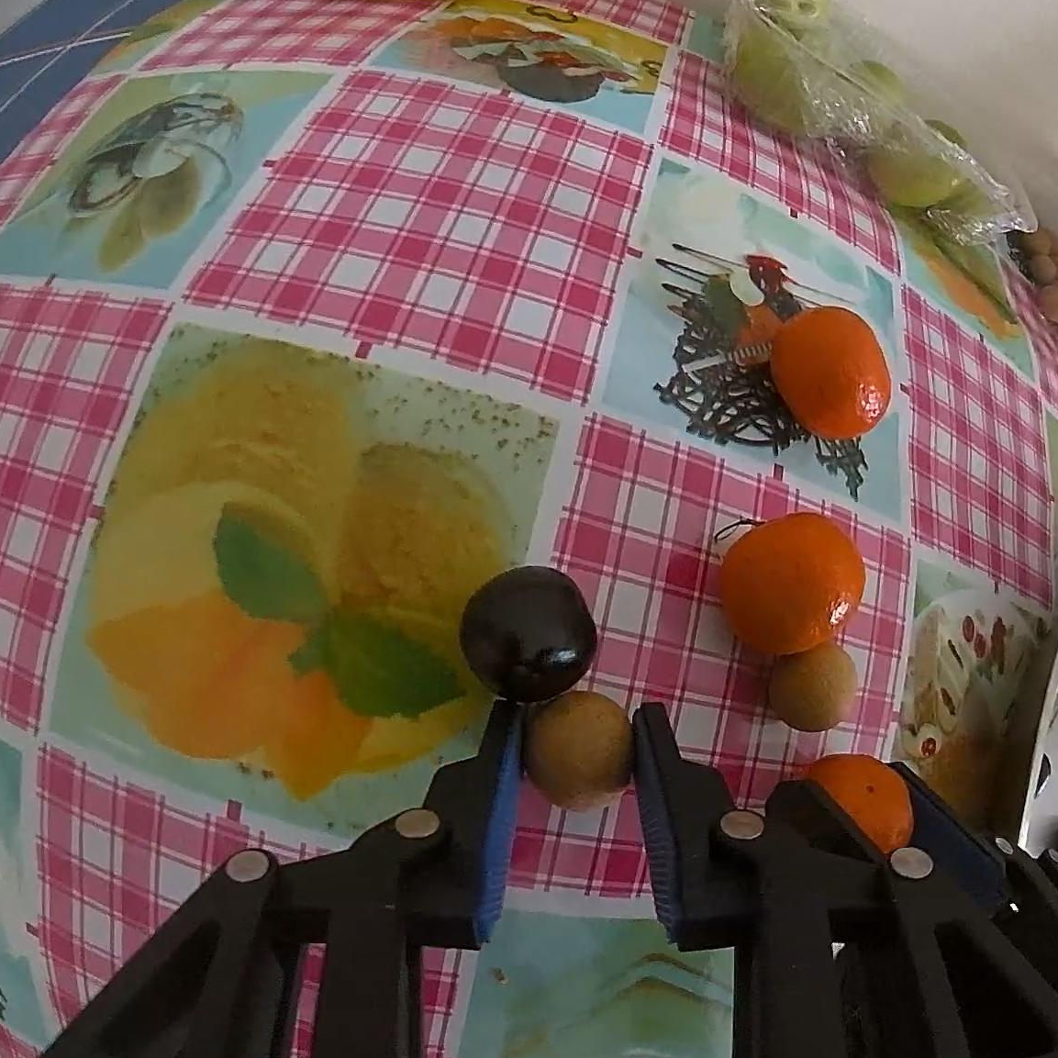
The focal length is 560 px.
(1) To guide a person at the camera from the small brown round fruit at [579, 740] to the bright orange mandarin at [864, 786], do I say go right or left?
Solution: right
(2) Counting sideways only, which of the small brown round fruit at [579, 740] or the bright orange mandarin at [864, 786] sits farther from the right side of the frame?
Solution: the small brown round fruit
